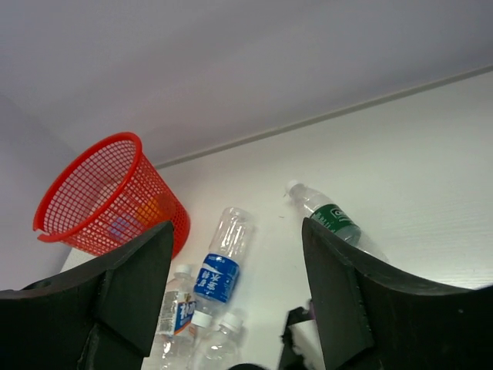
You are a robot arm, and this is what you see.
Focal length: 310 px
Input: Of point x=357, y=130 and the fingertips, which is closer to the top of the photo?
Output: point x=357, y=130
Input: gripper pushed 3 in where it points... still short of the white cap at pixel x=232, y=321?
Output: no
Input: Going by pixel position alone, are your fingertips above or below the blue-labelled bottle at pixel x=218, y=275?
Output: above
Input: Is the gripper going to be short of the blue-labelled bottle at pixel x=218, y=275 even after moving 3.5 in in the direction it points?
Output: yes
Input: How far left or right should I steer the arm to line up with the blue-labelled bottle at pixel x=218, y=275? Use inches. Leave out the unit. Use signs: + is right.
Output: -1.7
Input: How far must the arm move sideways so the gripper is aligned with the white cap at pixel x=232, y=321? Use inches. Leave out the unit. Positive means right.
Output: -0.7
